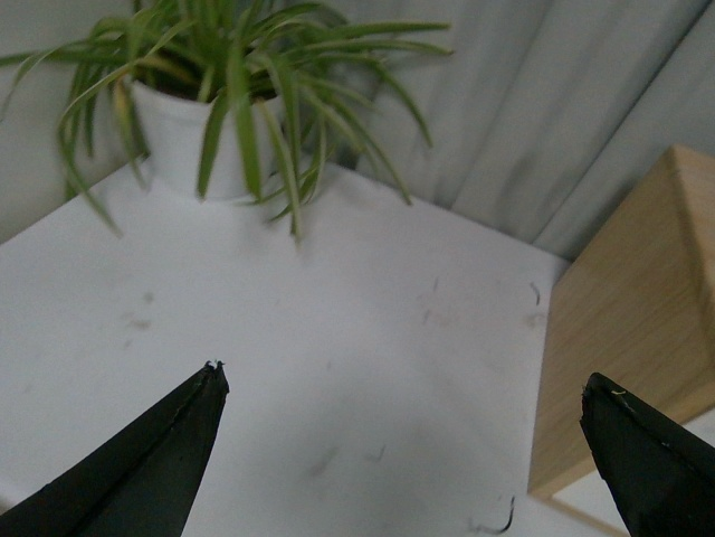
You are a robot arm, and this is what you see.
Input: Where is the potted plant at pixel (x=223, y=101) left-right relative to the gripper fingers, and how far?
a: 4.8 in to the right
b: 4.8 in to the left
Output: b
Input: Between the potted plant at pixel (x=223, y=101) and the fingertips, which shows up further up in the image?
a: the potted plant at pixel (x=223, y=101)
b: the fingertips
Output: a
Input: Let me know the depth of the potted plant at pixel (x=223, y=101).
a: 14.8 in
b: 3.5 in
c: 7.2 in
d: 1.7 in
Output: a
